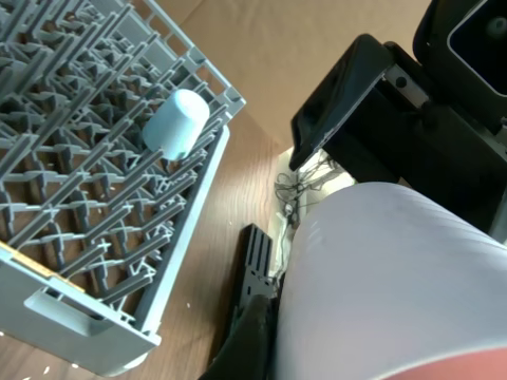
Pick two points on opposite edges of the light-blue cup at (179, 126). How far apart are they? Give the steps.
Real size ≈ 6.6 cm
Edge pixels: (158, 108), (196, 140)
Apparent size = sqrt((196 - 158)^2 + (140 - 108)^2) = 50 px
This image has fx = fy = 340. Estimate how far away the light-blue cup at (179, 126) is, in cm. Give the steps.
Distance = focal length * real size / apparent size = 340 * 6.6 / 50 = 44.9 cm
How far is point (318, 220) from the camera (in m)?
0.100
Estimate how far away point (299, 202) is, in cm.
268.3
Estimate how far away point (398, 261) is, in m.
0.061
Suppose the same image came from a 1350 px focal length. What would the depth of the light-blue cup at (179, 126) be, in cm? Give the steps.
Distance = focal length * real size / apparent size = 1350 * 6.6 / 50 = 178.2 cm
